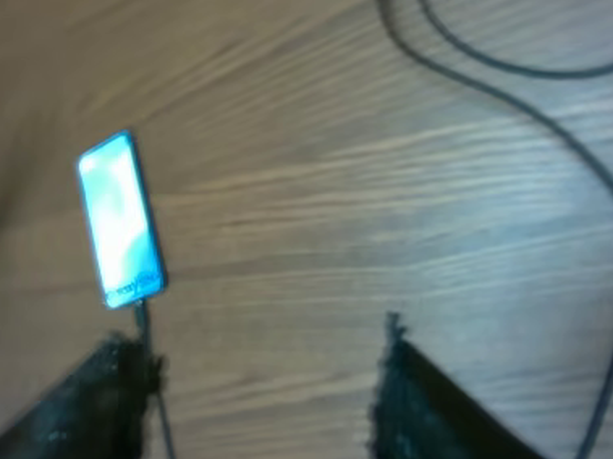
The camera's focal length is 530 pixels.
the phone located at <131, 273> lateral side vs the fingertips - Left
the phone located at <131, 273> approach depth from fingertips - 33 centimetres
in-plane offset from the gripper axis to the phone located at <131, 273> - Left by 13 centimetres; down by 22 centimetres
